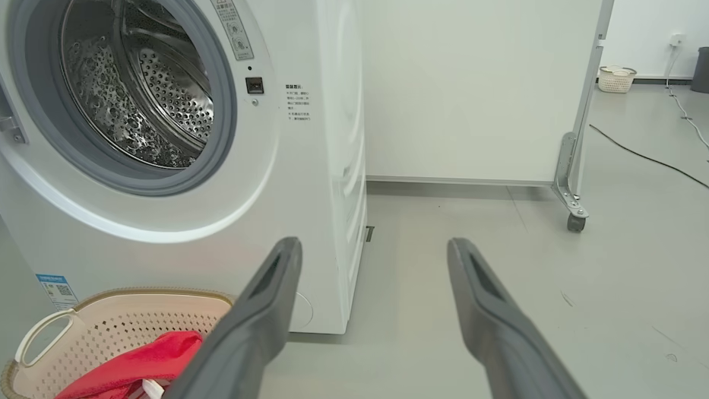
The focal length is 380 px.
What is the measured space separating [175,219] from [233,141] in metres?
0.178

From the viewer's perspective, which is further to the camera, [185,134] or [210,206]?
[185,134]

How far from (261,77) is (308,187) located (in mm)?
156

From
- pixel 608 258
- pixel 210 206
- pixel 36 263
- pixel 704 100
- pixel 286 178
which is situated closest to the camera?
pixel 286 178

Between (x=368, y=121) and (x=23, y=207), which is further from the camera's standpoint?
(x=368, y=121)

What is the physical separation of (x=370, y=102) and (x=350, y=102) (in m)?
0.434

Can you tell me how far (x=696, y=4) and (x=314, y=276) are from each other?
3431 millimetres

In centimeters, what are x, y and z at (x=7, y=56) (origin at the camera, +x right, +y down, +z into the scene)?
(-48.0, -19.8, 50.2)

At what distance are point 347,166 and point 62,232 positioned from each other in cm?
49.1

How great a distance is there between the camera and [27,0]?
1.518 feet

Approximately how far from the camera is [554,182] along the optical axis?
3.686 ft

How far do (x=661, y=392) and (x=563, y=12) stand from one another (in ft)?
2.756

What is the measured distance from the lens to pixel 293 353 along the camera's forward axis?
66.3cm

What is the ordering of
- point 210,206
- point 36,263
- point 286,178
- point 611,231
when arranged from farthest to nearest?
point 611,231 → point 36,263 → point 210,206 → point 286,178

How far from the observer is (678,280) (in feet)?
2.667

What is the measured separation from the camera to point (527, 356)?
67 millimetres

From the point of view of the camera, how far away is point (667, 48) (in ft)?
8.711

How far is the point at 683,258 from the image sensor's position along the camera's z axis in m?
0.883

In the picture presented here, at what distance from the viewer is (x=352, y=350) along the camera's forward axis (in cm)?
66.5

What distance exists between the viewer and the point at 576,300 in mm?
774

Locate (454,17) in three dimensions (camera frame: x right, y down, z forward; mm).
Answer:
(251, -459, 942)

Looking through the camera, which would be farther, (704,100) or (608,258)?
(704,100)

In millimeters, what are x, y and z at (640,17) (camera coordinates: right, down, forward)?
(2053, -1305, 2601)
